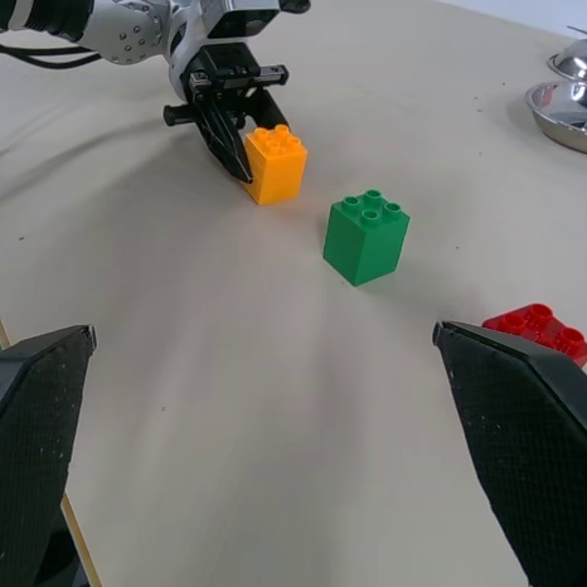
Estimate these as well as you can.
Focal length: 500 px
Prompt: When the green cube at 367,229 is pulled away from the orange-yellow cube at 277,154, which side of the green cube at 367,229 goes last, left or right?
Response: left

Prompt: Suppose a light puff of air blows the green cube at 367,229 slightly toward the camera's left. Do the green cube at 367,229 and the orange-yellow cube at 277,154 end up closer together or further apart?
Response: closer together

